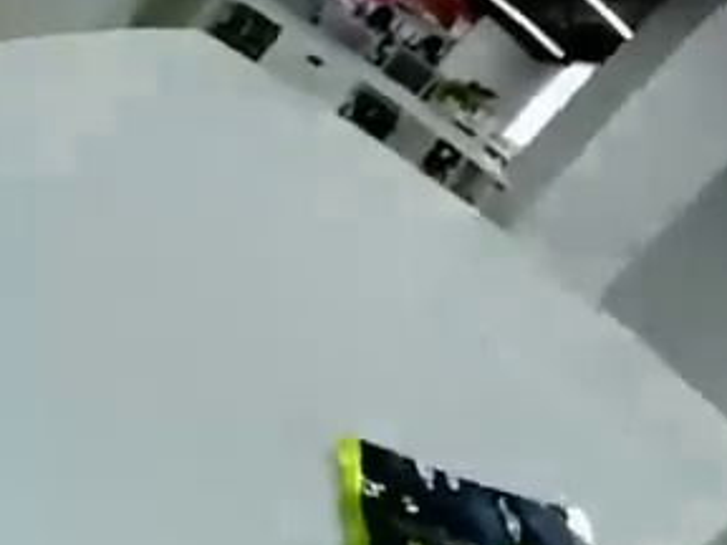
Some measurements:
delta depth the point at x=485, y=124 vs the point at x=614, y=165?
2.28 m
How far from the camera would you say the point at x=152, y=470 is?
0.15 m
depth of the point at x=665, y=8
2.50 m
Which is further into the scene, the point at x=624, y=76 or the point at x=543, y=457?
the point at x=624, y=76
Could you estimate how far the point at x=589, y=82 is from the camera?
2.74 m
